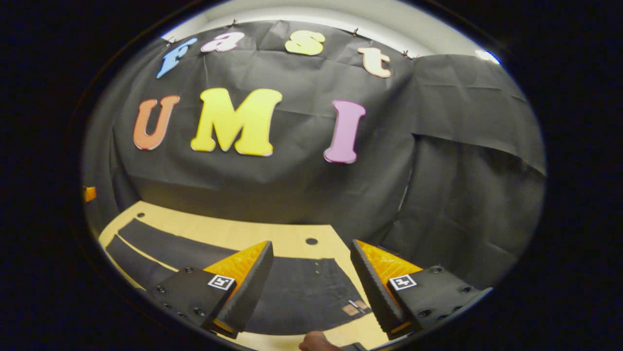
the light wooden bench near x=233, y=234 / the surface at x=252, y=118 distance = 52.5 centimeters
the light wooden bench near x=233, y=234 depth estimate = 56.3 centimeters
the surface at x=368, y=181 observed depth = 71.8 centimeters
which farther the surface at x=343, y=108 vs the surface at x=313, y=219 = The surface at x=313, y=219
depth at the surface at x=345, y=247 = 58.3 centimeters
the surface at x=430, y=217 observed depth = 63.3 centimeters
depth reading for the surface at x=252, y=118 = 48.9 centimeters
range to the surface at x=285, y=242 = 58.6 centimeters
